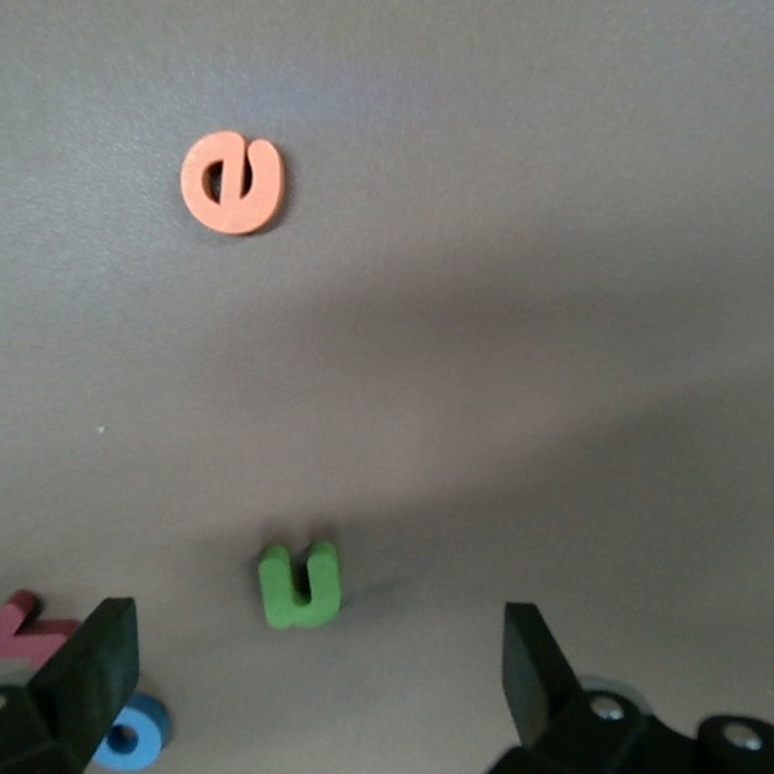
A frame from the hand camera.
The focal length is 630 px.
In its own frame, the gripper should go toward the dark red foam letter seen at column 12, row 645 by 9.7 centimetres left and 2.1 centimetres down.
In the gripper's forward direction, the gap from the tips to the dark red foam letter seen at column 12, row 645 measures 2.3 centimetres.
